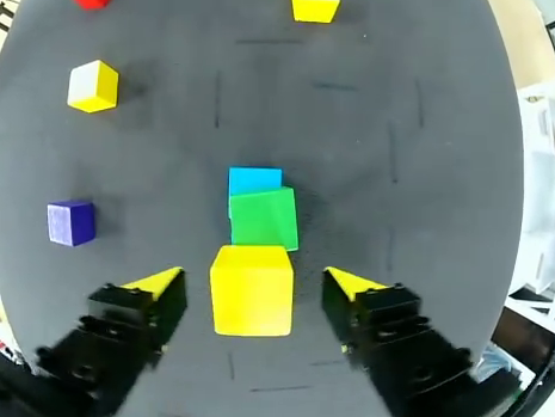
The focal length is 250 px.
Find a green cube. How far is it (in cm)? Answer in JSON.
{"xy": [264, 220], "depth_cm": 11.4}
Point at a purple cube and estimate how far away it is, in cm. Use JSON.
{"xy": [71, 216], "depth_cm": 14.3}
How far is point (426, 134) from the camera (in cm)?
16.9
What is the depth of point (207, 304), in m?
0.173
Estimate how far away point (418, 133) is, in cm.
16.9
